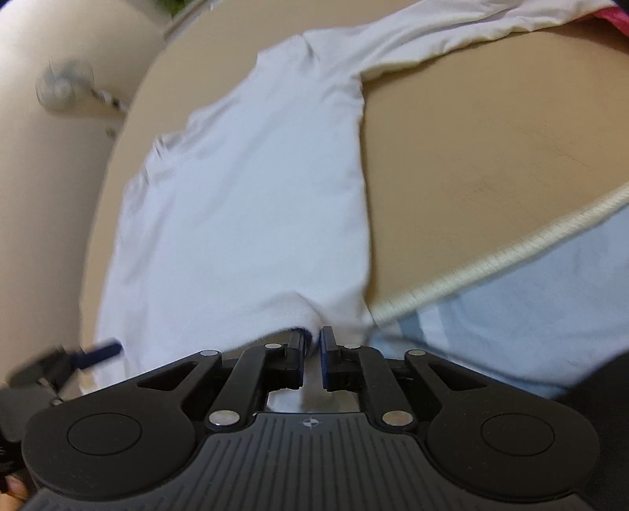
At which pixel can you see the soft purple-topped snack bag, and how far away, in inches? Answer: Not in this picture
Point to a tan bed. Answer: (491, 157)
